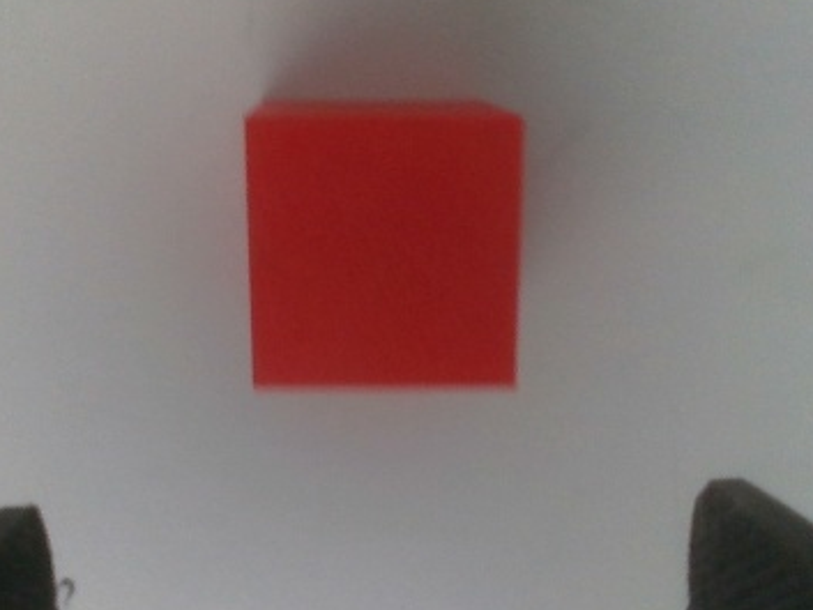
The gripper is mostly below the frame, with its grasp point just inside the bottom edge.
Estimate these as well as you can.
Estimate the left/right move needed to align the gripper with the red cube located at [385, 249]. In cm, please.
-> Right by 0.3 cm.
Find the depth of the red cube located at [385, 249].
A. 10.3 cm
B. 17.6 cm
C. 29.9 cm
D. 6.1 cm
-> B
